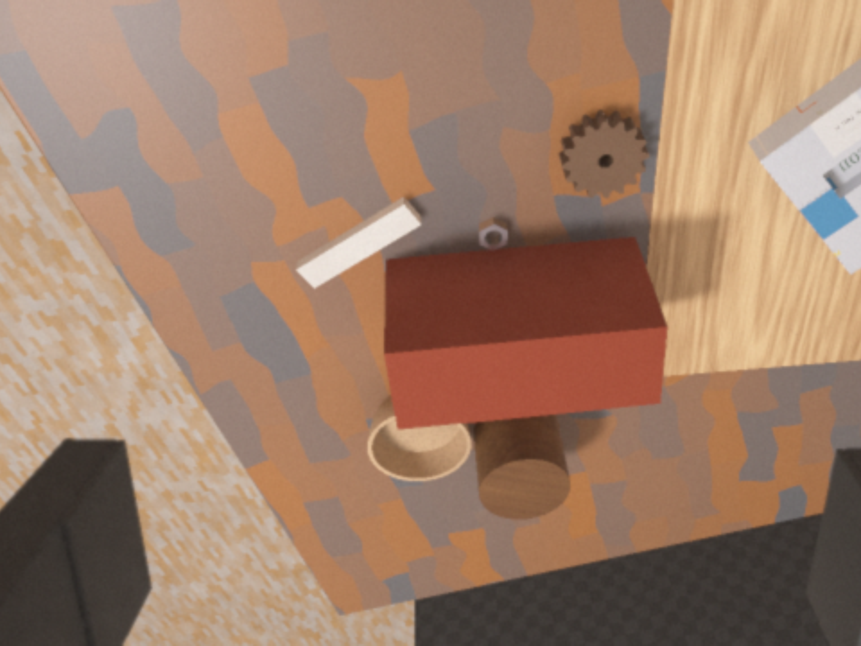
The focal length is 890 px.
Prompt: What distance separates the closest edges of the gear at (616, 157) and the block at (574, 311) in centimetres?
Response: 3.0 centimetres

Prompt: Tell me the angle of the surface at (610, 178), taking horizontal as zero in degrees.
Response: 0°

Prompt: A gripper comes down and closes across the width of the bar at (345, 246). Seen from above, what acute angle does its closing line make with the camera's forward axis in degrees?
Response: 35°

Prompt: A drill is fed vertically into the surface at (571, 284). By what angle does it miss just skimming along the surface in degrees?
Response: 0°

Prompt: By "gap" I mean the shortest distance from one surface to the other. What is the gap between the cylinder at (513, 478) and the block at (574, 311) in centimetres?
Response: 5.6 centimetres

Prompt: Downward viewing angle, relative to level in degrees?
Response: 50°

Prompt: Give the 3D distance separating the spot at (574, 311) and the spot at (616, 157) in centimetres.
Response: 7.0 centimetres

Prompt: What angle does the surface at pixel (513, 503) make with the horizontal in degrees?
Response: 0°

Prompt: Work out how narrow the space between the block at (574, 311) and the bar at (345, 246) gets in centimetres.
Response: 1.0 centimetres

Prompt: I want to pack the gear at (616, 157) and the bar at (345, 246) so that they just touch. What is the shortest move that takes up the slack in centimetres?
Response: 6.9 centimetres

